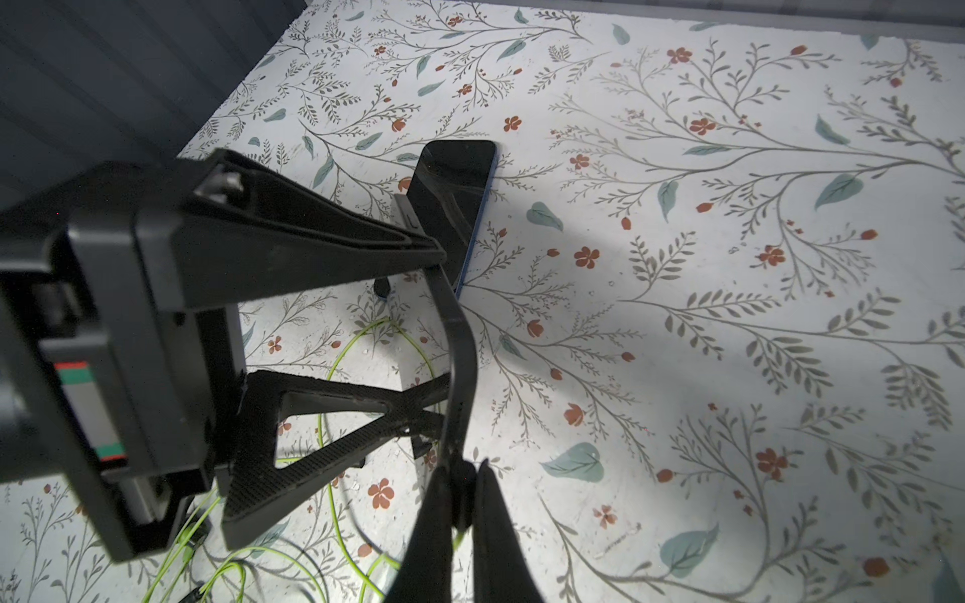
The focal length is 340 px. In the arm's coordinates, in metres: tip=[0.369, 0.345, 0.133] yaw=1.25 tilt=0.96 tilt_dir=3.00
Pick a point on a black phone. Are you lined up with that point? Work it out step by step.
Black phone: at (450, 185)
Spot straight below the gripper: (469, 489)
Gap right in the image: about -0.041 m
Gap up in the image: about 0.205 m
Image right, in the arm's axes = (cos(yaw), sin(yaw)) = (cos(1.25), sin(1.25)) = (0.315, 0.949)
Image up, in the arm's axes = (-sin(yaw), cos(yaw)) = (-0.949, 0.315)
Move = gap right * image right + gap up * image up = -0.041 * (0.315, 0.949) + 0.205 * (-0.949, 0.315) = (-0.207, 0.026) m
New position = tip + move = (0.369, 0.345) + (-0.207, 0.026) = (0.162, 0.371) m
Distance to move = sqrt((-0.207)^2 + 0.026^2) = 0.209 m
Lined up (within 0.02 m)? 0.209 >= 0.02, so no
